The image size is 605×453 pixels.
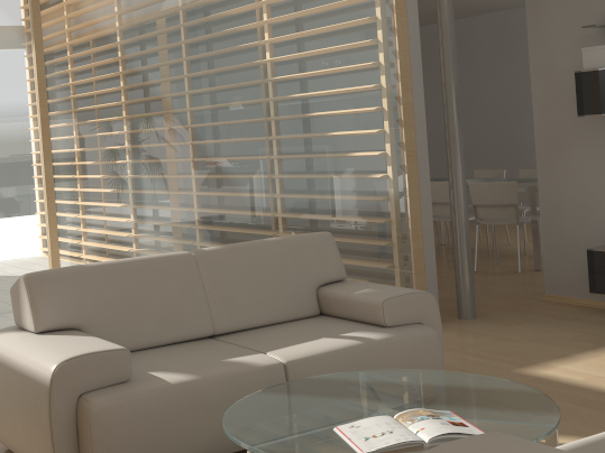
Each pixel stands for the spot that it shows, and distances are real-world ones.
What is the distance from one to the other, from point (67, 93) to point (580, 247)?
3.93m

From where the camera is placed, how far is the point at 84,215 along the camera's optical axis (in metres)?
5.48

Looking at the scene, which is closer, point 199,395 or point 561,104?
point 199,395

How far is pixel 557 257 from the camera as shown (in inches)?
298

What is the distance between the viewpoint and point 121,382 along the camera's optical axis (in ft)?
13.5

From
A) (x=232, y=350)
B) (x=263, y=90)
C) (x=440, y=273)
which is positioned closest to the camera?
(x=232, y=350)

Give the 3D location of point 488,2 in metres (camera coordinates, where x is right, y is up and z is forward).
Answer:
(2.15, 2.60, 11.63)

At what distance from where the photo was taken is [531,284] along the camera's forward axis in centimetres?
842

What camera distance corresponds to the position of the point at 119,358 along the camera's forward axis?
4.09 m

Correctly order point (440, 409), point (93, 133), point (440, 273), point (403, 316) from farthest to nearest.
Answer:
1. point (440, 273)
2. point (93, 133)
3. point (403, 316)
4. point (440, 409)

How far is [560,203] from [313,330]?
3194 mm

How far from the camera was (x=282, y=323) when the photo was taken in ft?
16.9

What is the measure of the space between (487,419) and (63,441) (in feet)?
5.39

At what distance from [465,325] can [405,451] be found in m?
3.75

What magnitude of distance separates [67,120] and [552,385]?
2927 mm

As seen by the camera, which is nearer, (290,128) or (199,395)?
(199,395)

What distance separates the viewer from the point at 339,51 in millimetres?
6461

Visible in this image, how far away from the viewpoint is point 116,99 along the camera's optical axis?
18.2 ft

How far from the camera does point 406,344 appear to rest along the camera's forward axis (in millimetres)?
4799

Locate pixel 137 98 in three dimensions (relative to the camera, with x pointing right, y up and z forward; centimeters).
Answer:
(-95, 74, 564)

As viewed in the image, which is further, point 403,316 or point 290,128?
point 290,128

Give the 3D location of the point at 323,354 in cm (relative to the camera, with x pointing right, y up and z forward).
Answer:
(9, -57, 453)

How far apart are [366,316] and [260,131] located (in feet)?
5.37
